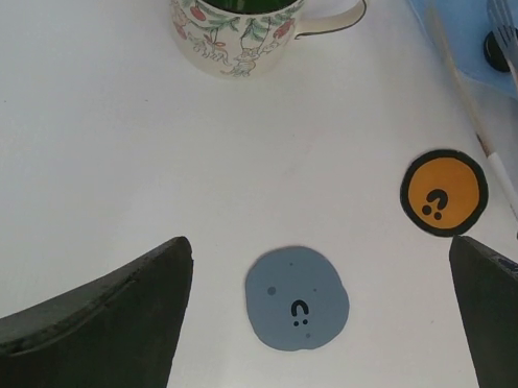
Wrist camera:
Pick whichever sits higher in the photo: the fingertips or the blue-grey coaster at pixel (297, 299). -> the fingertips
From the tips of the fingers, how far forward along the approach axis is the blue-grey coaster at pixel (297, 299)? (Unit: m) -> 0.086 metres
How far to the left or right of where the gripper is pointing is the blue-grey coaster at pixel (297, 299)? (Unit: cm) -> 2.2 centimetres to the left
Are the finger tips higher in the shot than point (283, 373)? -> yes
